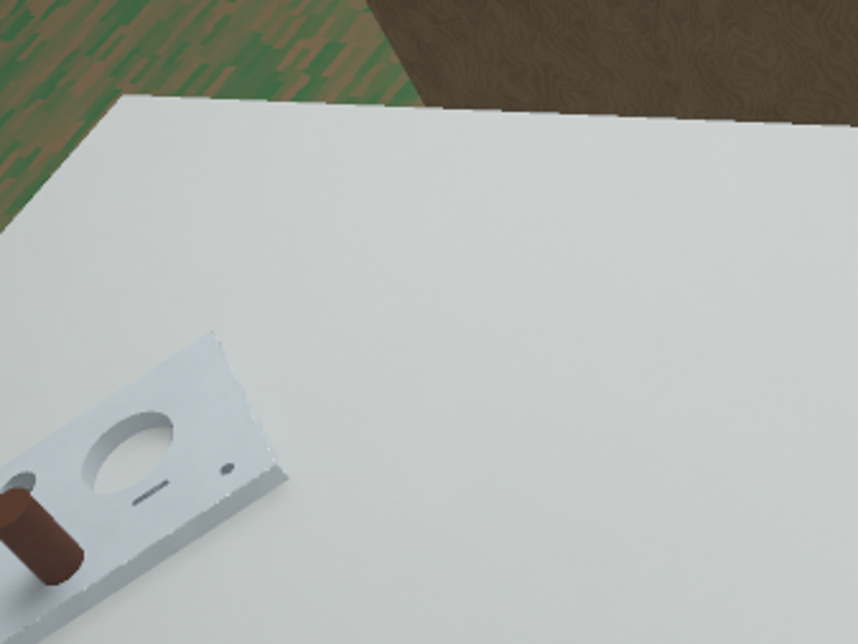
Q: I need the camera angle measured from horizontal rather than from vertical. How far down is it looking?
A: 36°.
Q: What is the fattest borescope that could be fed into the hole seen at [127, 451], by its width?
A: 2.0 in.
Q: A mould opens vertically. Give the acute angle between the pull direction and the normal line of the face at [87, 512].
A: 0°.
